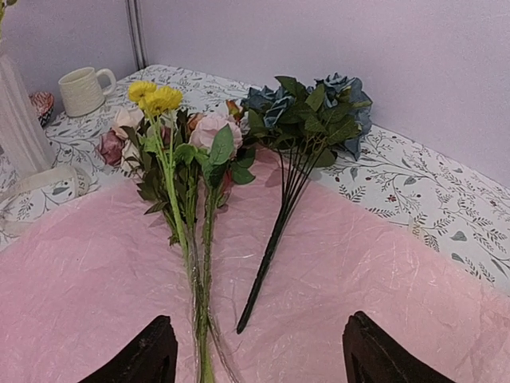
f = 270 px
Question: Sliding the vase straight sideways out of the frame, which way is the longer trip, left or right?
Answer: right

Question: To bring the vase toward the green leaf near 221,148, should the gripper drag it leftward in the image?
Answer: no

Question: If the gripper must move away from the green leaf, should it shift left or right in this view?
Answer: right

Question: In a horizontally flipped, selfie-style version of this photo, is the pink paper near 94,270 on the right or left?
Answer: right

